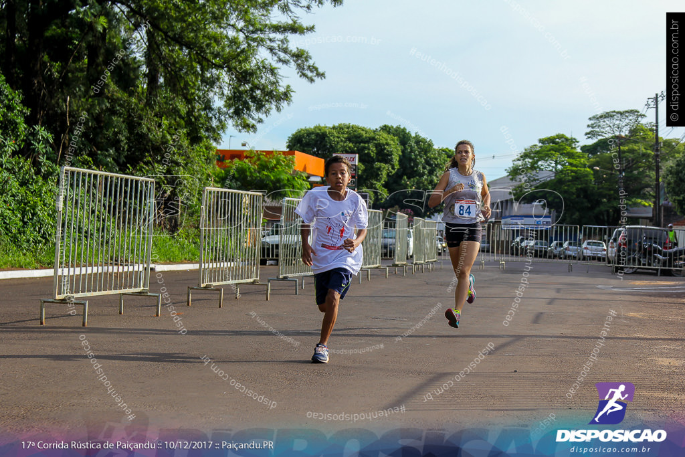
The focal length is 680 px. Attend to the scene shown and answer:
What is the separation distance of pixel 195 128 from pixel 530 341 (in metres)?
17.7

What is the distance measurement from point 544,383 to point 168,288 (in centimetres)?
921

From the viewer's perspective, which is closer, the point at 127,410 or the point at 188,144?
the point at 127,410

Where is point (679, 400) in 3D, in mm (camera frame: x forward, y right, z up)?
(4598, 2282, -1162)

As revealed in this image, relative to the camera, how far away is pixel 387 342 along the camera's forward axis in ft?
22.7

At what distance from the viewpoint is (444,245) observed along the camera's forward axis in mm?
43625

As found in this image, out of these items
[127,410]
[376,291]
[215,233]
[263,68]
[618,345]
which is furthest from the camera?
[263,68]

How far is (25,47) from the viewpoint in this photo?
706 inches

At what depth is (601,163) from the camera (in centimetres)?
5103

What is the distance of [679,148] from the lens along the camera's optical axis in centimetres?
4438

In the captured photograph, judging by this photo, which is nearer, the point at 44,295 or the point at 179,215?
the point at 44,295

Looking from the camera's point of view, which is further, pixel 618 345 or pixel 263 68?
pixel 263 68

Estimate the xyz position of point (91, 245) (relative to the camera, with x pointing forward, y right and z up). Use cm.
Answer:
(864, -318, -21)

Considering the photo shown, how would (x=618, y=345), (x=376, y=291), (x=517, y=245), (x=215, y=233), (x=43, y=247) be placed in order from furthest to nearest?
(x=517, y=245), (x=43, y=247), (x=376, y=291), (x=215, y=233), (x=618, y=345)

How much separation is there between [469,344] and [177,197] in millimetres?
17206

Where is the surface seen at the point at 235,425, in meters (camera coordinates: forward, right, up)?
(3.80, -0.60, -1.10)

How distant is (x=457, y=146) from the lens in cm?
716

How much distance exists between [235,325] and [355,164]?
1435 cm

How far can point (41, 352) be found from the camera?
588cm

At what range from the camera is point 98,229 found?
863 cm

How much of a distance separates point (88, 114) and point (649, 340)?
16.3 m

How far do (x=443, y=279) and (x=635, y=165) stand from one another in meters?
37.1

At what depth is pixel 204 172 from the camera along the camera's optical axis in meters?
23.4
